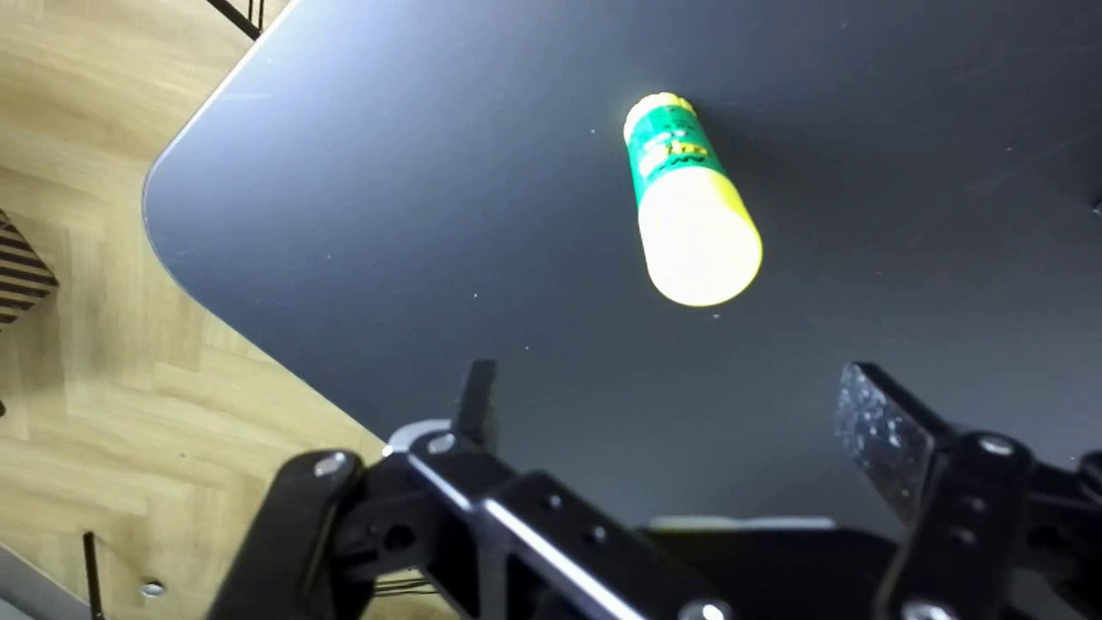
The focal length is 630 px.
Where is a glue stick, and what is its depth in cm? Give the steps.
Location: (702, 242)
Opposite edges: (638, 221), (728, 178)
Size in pixels = √((728 − 638)² + (221 − 178)²) = 100 px
Physical size ≈ 2.8 cm
Distance from the camera = focal length × physical size ÷ size in pixels = 630 × 2.8 ÷ 100 = 17.6 cm
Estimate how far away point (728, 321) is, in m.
0.320
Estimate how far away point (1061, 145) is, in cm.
26.5
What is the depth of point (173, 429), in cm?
151.4
